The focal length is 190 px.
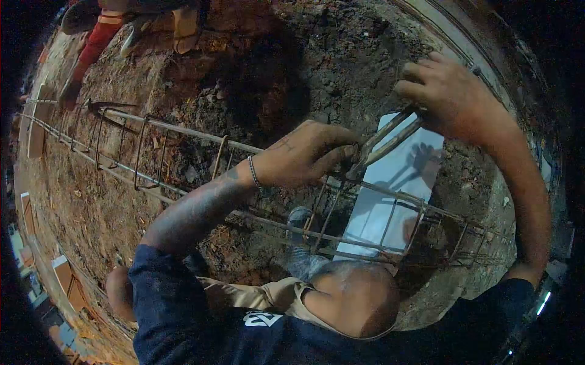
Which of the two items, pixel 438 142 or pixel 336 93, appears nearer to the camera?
pixel 438 142

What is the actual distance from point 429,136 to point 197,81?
0.70 m

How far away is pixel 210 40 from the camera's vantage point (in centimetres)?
47.7

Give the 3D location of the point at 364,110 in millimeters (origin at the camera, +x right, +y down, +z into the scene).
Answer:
(218, -219, 527)

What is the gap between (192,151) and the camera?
0.51m

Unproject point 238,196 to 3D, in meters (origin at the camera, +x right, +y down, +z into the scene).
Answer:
(-0.172, 0.052, 0.566)

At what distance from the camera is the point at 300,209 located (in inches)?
19.93

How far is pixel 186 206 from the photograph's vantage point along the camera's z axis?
0.20 meters

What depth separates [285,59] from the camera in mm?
491

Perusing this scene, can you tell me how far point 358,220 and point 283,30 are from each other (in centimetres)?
65.9

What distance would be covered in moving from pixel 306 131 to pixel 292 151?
2.9 cm

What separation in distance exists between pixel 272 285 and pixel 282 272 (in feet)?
0.60

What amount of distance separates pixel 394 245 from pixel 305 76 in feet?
1.72

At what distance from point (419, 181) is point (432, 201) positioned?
352 millimetres

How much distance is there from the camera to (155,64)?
0.48 metres

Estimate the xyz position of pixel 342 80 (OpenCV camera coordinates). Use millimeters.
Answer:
(146, -304, 501)

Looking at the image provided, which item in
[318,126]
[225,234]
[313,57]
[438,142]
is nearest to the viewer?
[318,126]

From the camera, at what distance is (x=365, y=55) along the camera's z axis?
0.50 meters

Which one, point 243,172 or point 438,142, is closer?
point 243,172

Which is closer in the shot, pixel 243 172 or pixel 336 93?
pixel 243 172

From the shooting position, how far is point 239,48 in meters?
0.48

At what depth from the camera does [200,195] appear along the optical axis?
20.4 cm

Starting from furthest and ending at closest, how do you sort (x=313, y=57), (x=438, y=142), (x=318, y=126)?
(x=313, y=57) > (x=438, y=142) > (x=318, y=126)
